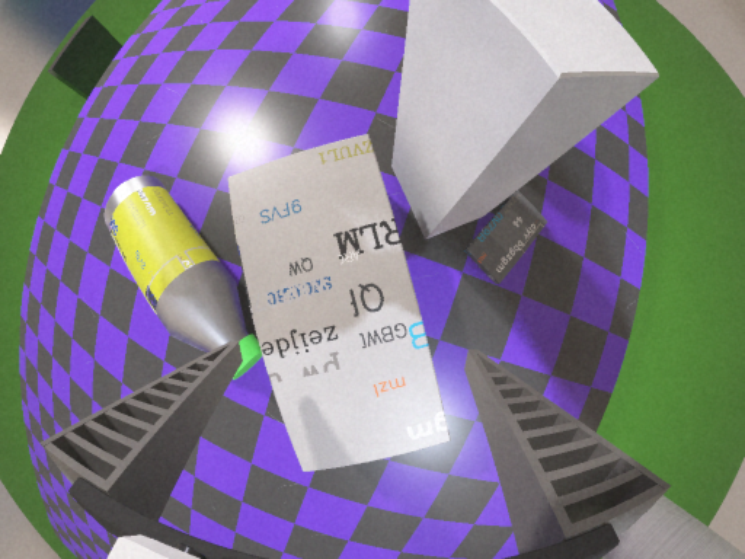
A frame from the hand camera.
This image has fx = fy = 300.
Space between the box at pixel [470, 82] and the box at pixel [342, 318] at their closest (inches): 0.7 inches
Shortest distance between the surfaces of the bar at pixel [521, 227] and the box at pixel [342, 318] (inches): 2.0 inches
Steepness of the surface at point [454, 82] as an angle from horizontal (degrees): 90 deg
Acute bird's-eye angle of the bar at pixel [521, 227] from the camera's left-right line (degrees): 46 deg
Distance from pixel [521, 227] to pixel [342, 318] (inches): 5.9 inches
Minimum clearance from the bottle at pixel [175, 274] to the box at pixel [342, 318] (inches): 0.5 inches
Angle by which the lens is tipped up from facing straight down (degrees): 3 deg
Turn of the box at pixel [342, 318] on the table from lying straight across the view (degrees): 75 deg
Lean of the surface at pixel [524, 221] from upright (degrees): 90 deg
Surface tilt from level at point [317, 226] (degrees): 0 deg
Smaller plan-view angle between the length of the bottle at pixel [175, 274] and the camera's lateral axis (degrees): 45 deg
